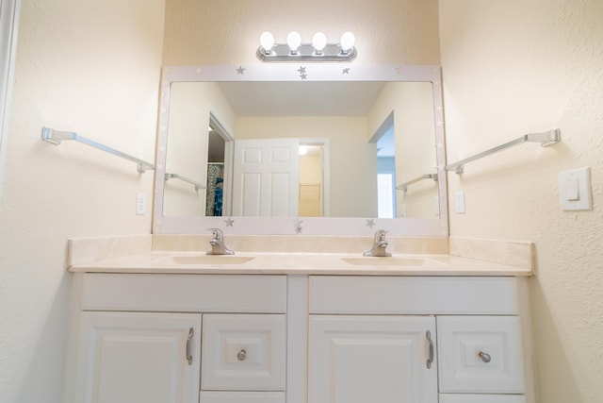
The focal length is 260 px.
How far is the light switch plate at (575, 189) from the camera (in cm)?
69.1
